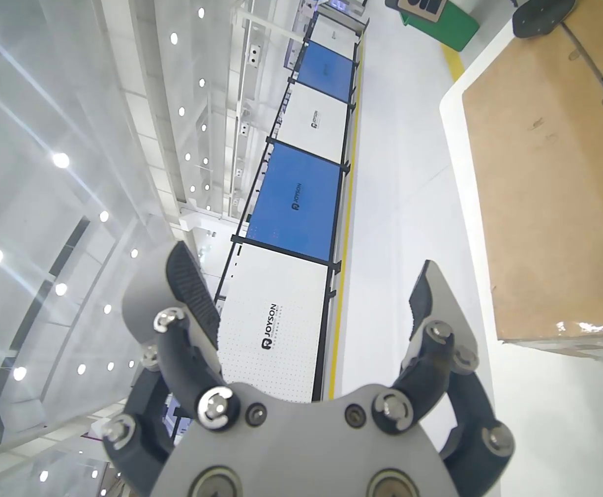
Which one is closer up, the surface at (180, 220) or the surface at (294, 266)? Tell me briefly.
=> The surface at (294, 266) sits closer.
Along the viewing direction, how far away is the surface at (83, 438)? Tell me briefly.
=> About 7.60 metres from the camera.
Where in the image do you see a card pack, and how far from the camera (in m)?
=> I can't spot any card pack.
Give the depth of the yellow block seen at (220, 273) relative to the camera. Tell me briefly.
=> I don't see the yellow block anywhere in the frame.
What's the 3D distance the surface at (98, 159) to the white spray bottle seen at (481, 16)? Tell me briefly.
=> This image doesn't seem to have a white spray bottle in it.
